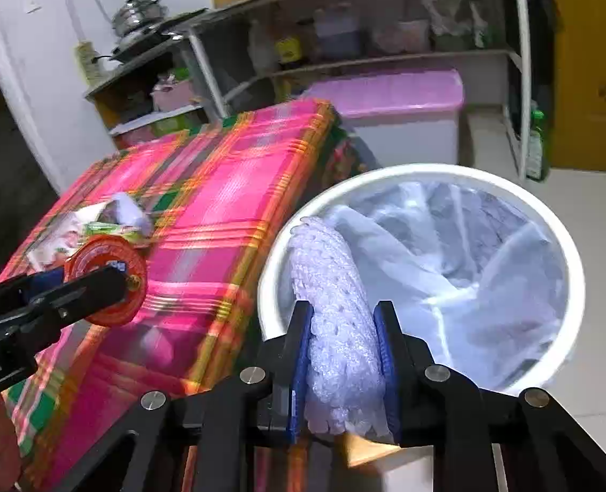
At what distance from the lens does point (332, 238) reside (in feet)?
0.45

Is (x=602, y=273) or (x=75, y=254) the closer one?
(x=75, y=254)

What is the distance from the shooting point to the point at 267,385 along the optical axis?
7.8 centimetres

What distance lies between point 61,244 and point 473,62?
4.503 feet

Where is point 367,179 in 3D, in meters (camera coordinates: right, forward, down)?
(0.062, 0.307, -0.064)

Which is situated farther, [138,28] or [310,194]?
[138,28]

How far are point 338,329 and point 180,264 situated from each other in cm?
20.0

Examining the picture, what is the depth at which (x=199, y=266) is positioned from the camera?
252mm

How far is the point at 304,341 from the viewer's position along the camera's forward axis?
0.10 meters

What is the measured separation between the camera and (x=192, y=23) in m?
0.85

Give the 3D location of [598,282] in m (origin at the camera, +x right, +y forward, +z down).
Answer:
(0.728, 0.570, 0.105)

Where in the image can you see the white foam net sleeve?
(338, 315)

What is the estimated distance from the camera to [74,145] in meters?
1.22

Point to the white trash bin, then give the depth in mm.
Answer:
(575, 278), 166 mm

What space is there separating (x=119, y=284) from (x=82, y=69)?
1.62m

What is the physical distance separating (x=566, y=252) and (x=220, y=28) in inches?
50.97

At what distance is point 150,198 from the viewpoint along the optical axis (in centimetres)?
38.5

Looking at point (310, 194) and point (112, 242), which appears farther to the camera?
point (310, 194)

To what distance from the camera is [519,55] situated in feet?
2.35
